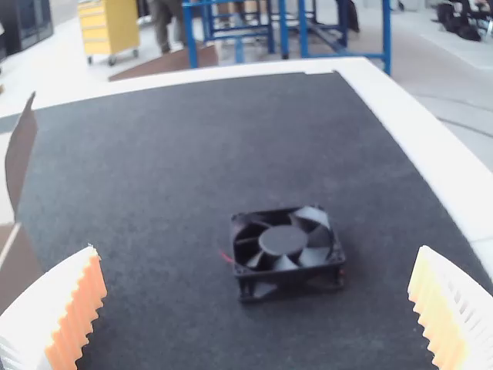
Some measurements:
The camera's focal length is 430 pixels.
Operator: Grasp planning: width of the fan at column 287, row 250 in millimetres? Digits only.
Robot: 92
